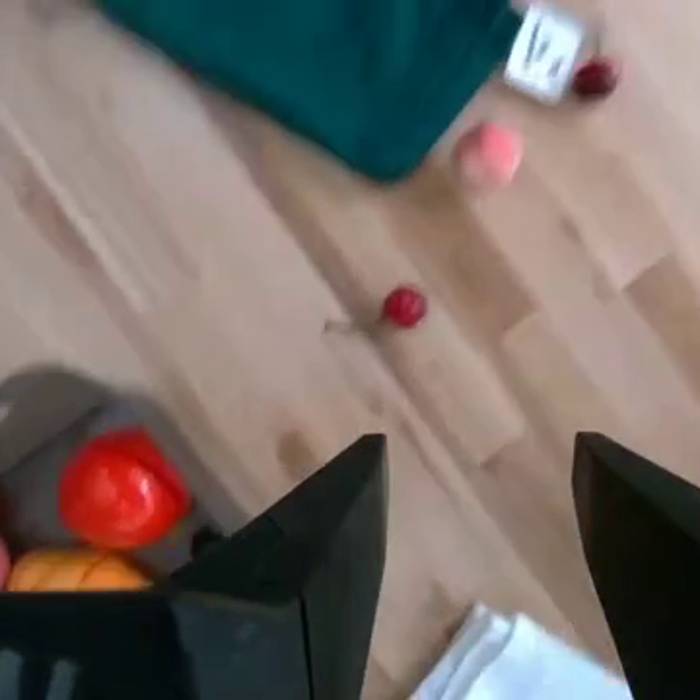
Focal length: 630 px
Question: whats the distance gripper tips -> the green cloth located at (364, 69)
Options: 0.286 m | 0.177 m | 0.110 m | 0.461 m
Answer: 0.286 m

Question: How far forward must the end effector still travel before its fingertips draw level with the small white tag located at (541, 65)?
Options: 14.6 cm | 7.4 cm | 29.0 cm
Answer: 29.0 cm

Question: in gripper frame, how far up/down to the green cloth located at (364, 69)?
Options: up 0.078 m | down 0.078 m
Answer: up 0.078 m

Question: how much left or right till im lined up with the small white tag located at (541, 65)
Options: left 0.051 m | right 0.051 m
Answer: right 0.051 m

